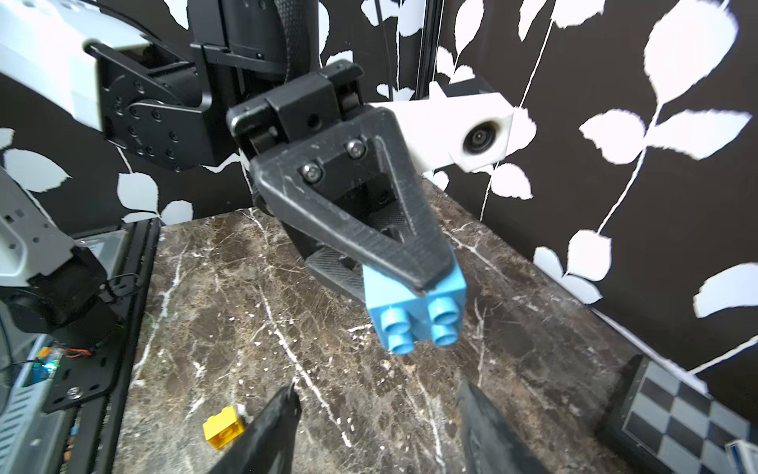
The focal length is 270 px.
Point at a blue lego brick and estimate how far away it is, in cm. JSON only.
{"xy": [409, 318], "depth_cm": 8.8}
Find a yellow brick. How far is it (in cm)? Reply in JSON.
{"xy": [222, 428], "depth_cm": 30.1}
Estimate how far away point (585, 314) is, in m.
0.47
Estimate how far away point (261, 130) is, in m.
0.11
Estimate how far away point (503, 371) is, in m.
0.39
